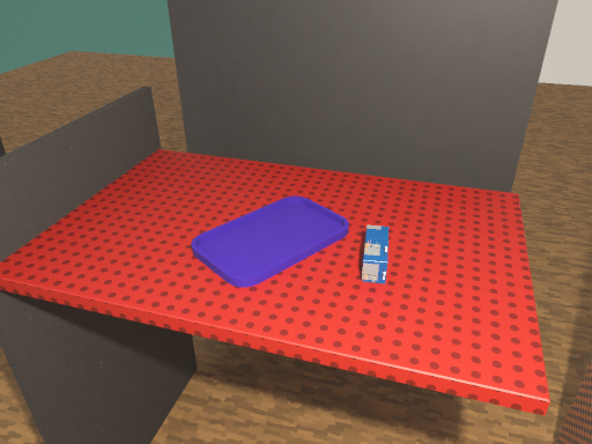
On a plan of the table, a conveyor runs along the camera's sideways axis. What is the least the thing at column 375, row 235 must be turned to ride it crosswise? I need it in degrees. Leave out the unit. 10
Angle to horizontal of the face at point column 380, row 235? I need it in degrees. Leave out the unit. 0
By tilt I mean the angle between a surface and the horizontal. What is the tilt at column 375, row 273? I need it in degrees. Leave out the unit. 90
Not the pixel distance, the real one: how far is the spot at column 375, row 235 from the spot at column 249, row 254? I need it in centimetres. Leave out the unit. 22.1
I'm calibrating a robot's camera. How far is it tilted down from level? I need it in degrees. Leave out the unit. 31
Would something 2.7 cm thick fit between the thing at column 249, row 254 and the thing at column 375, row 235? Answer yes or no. yes
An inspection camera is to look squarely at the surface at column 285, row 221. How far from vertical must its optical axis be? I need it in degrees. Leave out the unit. 0
